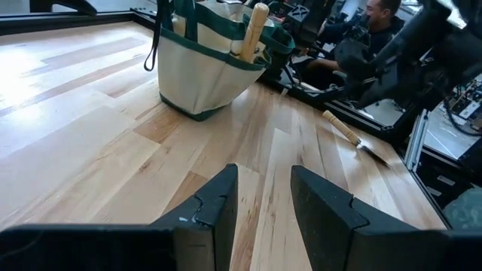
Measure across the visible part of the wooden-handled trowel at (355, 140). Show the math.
True size ≈ 16.0 cm
Edges: (324, 112), (379, 162)
Size in the image = sqrt((379 - 324)^2 + (162 - 112)^2) = 74 px
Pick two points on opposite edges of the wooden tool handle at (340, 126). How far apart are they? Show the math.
True size ≈ 10.5 cm
Edges: (324, 112), (359, 143)
Size in the image = sqrt((359 - 324)^2 + (143 - 112)^2) = 47 px
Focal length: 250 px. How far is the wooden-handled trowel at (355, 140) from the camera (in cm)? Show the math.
Distance = focal length * true size / size in the image = 250 * 16.0 / 74 = 54.1 cm
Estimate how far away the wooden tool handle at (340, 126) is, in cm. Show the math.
Distance = focal length * true size / size in the image = 250 * 10.5 / 47 = 55.9 cm
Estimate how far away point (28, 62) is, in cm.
31.1
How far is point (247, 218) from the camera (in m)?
0.248
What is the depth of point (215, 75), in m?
0.314
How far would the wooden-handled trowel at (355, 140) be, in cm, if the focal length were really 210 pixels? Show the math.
Distance = focal length * true size / size in the image = 210 * 16.0 / 74 = 45.4 cm
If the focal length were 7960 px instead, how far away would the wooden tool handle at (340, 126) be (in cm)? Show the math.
Distance = focal length * true size / size in the image = 7960 * 10.5 / 47 = 1778.3 cm
